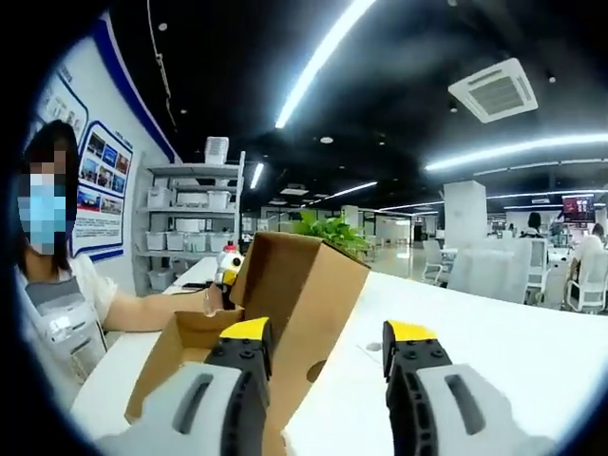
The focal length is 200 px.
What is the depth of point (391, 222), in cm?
526.4
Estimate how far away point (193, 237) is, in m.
2.204
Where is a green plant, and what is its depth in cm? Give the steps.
Pixel: (334, 230)
Opposite edges: (301, 218), (368, 243)
Apparent span = √((368 − 301)² + (243 − 218)²) = 72 px
Real span ≈ 28.0 cm
Distance from the camera = focal length × real span ÷ apparent span = 200 × 28.0 ÷ 72 = 77.8 cm
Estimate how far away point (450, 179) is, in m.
4.292
